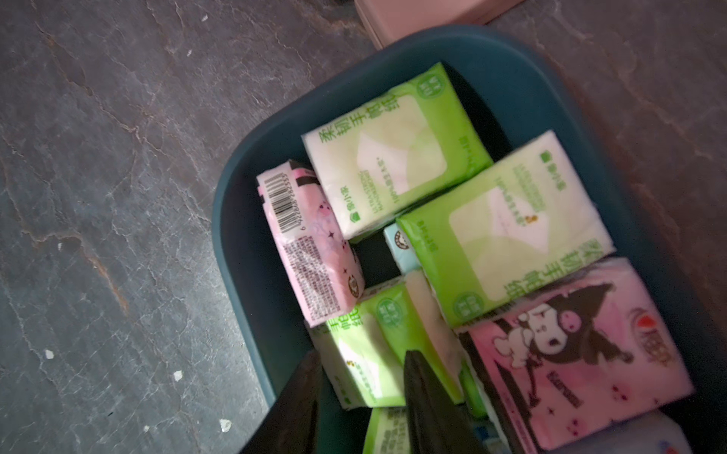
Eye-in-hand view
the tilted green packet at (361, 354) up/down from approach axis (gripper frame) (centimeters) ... down 2
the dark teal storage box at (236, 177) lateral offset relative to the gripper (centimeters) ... left 6
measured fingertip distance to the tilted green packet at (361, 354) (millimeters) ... 32
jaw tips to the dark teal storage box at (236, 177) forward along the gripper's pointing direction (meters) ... 0.05
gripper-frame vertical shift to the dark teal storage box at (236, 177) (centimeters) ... up 5
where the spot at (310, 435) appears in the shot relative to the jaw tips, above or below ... below
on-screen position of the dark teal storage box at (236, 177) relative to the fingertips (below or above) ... above
